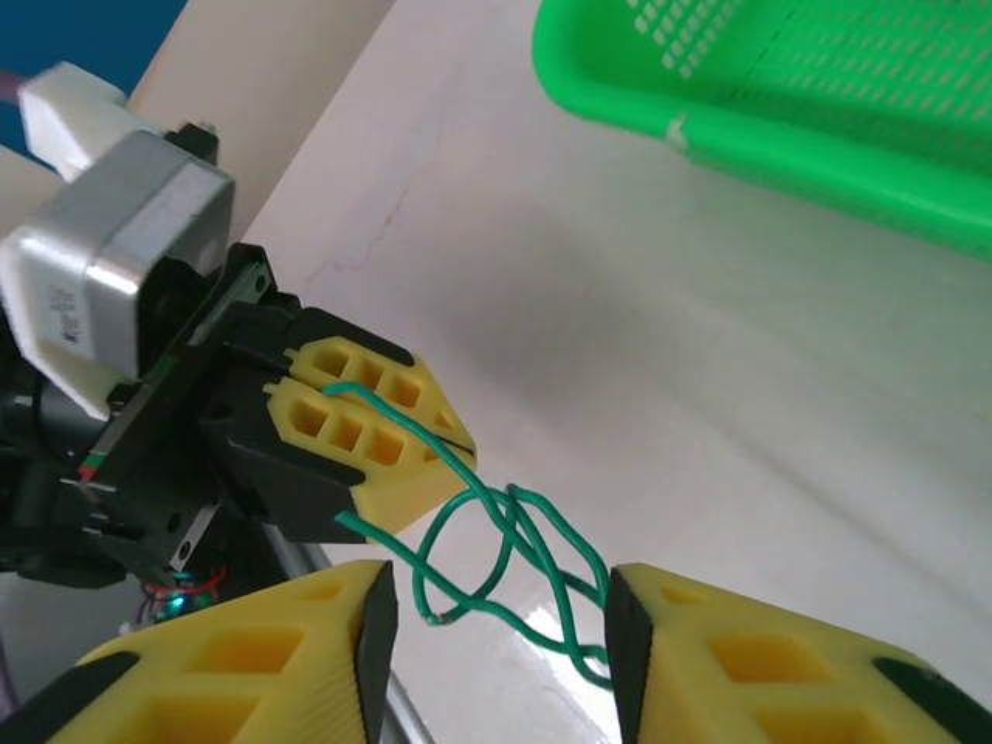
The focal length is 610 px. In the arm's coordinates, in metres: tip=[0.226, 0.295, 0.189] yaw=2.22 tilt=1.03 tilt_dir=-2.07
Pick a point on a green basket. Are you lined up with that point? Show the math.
Green basket: at (848, 104)
Going straight down, the gripper lands at: (766, 628)
Gap right in the picture ≈ 0.075 m
Gap up in the picture ≈ 0.211 m
Picture right, in the arm's axes = (cos(yaw), sin(yaw)) = (cos(2.22), sin(2.22)) = (-0.605, 0.797)
Picture up, in the arm's axes = (-sin(yaw), cos(yaw)) = (-0.797, -0.605)
Move = gap right * picture right + gap up * picture up = 0.075 * (-0.605, 0.797) + 0.211 * (-0.797, -0.605) = (-0.214, -0.068) m
Goal = tip + move = (0.226, 0.295) + (-0.214, -0.068) = (0.012, 0.227) m
Distance to move = sqrt((-0.214)^2 + (-0.068)^2) = 0.225 m
Lined up (within 0.02 m)? 0.225 >= 0.02, so no
